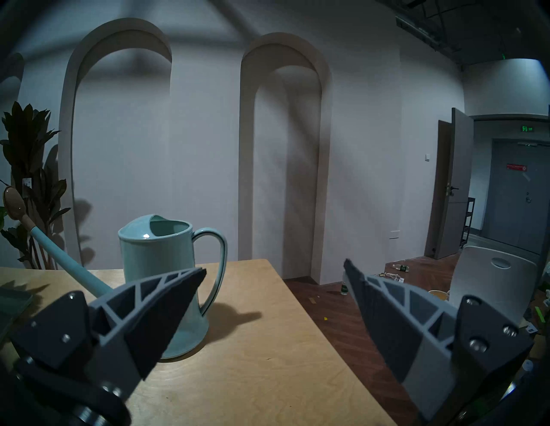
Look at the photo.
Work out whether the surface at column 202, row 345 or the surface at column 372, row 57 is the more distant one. Farther: the surface at column 372, row 57
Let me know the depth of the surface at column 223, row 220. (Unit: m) 1.59 meters, roughly.
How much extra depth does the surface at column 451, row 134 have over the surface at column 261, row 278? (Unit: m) That's about 1.79 meters.
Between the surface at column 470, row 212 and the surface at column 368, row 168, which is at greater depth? The surface at column 470, row 212 lies farther out.
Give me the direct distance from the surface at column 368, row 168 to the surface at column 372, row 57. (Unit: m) It's about 1.08 meters.
